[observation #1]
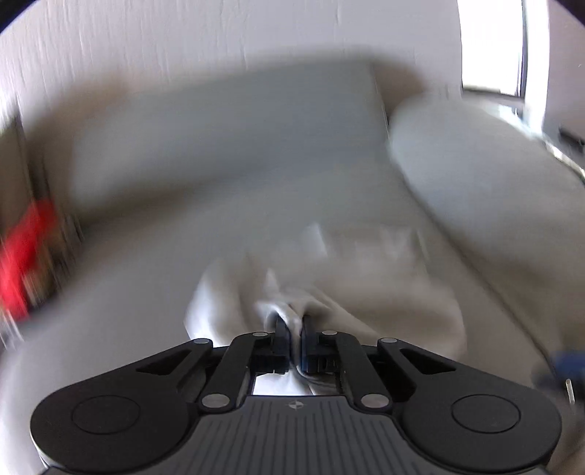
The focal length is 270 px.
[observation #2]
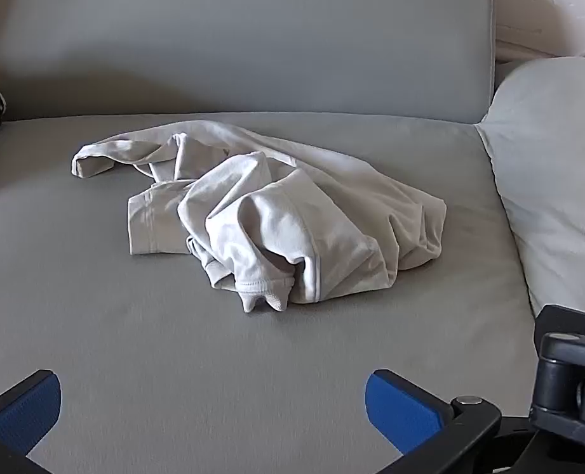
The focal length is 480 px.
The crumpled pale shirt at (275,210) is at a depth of 35.3 cm.
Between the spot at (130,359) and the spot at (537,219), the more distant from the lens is the spot at (537,219).
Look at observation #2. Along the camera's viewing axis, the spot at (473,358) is 34.6 cm out.
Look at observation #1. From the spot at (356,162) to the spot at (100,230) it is 60.0 cm.
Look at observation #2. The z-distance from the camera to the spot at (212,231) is 37.7 cm.
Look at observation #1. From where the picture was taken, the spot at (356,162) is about 51.7 cm away.
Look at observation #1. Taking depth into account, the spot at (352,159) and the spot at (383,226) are 22.5 cm apart.
